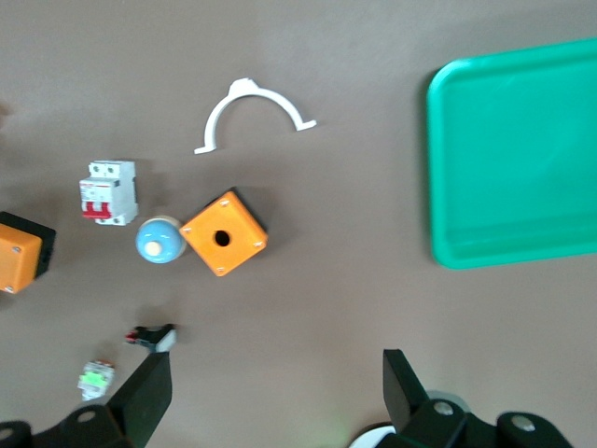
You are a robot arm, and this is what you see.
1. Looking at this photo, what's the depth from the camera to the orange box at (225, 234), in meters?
It's 0.447 m away.
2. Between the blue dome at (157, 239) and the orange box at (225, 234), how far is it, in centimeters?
Approximately 9.2 cm.
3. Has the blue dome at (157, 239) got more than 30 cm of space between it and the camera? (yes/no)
yes
